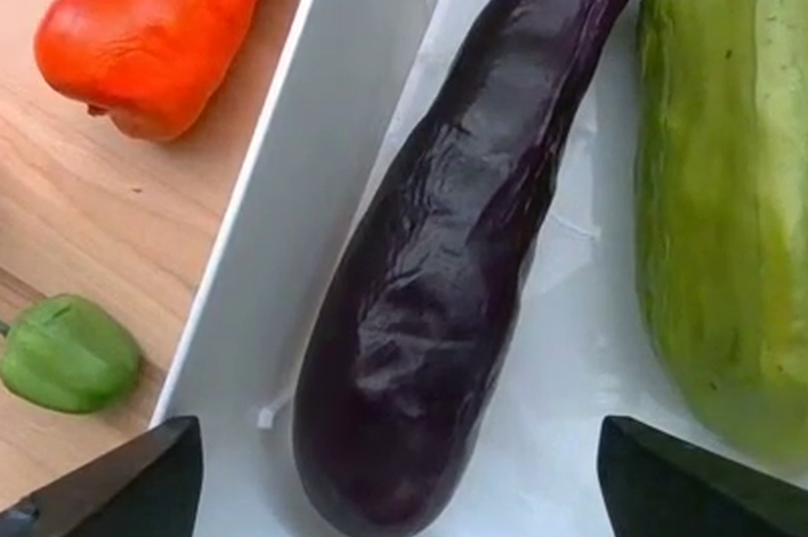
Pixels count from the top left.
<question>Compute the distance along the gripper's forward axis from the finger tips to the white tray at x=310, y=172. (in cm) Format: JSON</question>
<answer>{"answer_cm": 3.9}</answer>
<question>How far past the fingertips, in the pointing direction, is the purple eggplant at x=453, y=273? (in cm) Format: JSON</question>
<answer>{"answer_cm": 3.6}</answer>
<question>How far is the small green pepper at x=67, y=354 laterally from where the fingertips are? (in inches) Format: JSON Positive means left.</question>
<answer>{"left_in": 3.3}</answer>
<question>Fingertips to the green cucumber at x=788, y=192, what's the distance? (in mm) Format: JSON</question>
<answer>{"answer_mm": 82}</answer>
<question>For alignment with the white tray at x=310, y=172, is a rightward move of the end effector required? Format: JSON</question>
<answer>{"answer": false}</answer>
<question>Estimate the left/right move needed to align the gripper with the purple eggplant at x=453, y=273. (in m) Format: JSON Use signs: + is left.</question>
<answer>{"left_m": -0.010}</answer>
